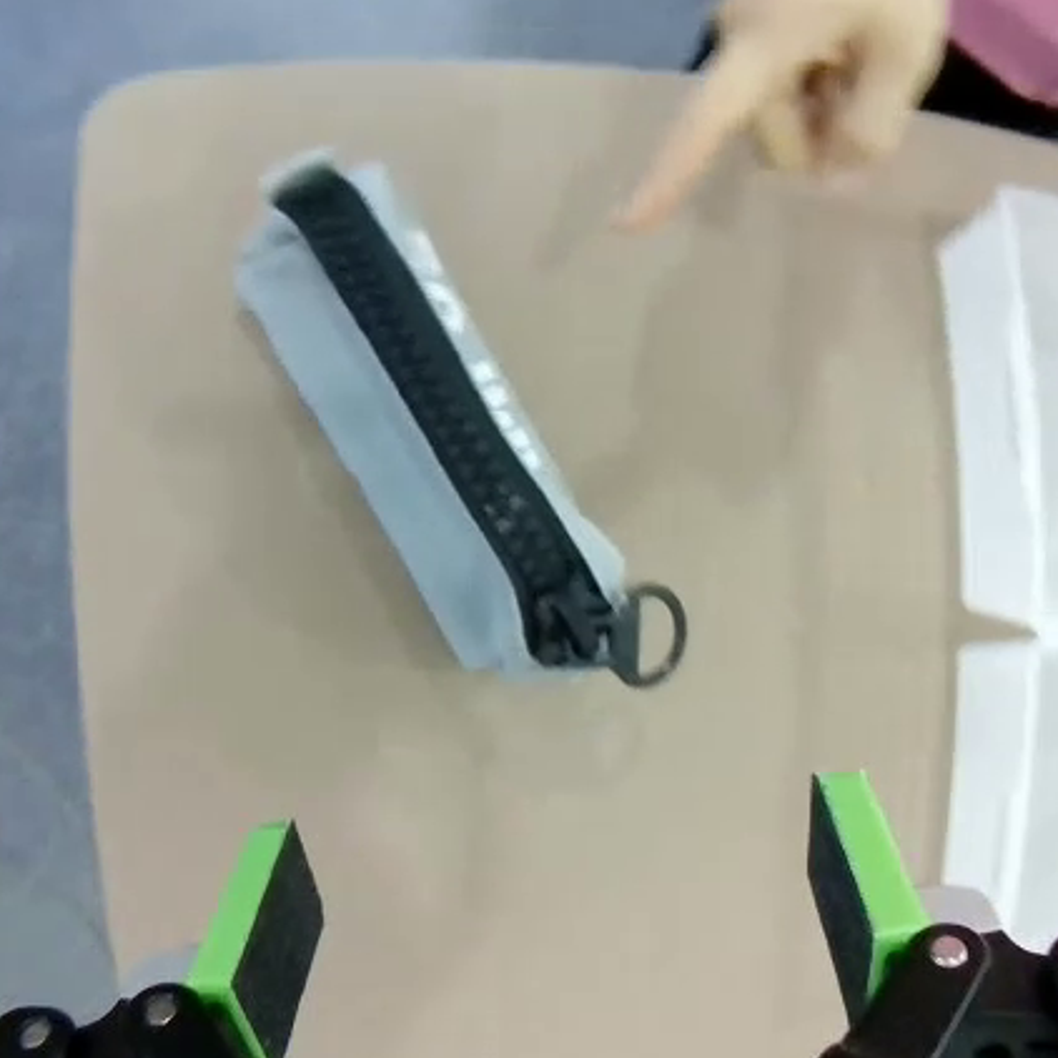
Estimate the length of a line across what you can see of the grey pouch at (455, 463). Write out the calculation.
Physical size ~ 21.5 cm
Edges: (269, 191), (593, 665)
Size in the image = sqrt((593 - 269)**2 + (665 - 191)**2) = 574 px
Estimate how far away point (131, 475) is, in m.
0.384
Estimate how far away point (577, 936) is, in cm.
41.4
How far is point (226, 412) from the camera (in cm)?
38.9
